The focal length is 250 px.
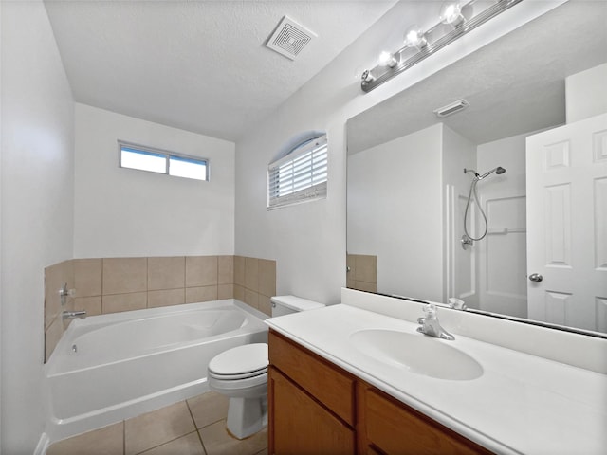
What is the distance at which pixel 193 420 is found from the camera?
1678 mm

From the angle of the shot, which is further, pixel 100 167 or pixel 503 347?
pixel 100 167

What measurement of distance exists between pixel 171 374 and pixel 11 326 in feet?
3.72

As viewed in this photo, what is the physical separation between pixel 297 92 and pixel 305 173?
694 millimetres

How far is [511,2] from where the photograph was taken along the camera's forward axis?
90 centimetres

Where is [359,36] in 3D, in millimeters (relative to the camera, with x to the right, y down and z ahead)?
(347, -1176, 1511)

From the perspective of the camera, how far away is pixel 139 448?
56.7 inches

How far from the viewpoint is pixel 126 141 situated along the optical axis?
251cm

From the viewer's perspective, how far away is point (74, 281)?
7.35 ft

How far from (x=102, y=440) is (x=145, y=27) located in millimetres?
2508

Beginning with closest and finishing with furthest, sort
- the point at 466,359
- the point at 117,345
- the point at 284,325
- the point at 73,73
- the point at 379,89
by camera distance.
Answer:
the point at 466,359 < the point at 284,325 < the point at 379,89 < the point at 73,73 < the point at 117,345

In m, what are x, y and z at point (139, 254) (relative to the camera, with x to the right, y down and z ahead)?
(-1.70, 0.28, 2.55)

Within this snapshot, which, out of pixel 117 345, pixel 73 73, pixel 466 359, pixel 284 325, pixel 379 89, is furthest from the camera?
pixel 117 345

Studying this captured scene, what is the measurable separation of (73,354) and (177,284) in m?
1.00

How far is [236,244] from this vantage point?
3.07 metres

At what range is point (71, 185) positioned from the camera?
2.16 m

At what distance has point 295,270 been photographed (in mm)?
2031

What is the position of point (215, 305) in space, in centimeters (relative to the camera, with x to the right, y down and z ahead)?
(-105, 93, 293)

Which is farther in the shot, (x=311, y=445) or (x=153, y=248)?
(x=153, y=248)

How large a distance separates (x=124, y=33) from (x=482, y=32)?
1915 millimetres

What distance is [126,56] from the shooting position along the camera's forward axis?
1.68m

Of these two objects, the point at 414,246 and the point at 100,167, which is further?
the point at 100,167

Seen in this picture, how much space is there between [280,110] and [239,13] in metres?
0.95
